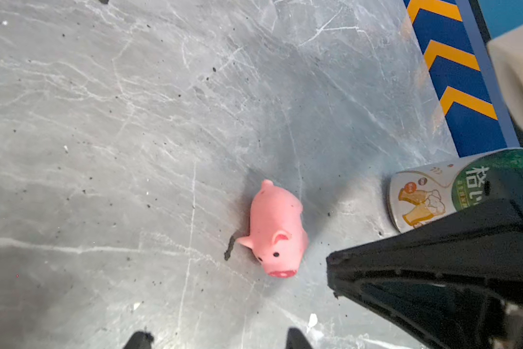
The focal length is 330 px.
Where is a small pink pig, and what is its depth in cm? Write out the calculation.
Pixel: (276, 239)
Edges: (262, 266), (291, 194)
Size in pixels = √((291 − 262)² + (266 − 194)²) = 78 px
Physical size ≈ 4.1 cm
Depth = focal length × physical size / size in pixels = 330 × 4.1 / 78 = 17.3 cm
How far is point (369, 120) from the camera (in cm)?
33.8
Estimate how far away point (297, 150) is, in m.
0.245
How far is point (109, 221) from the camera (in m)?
0.143
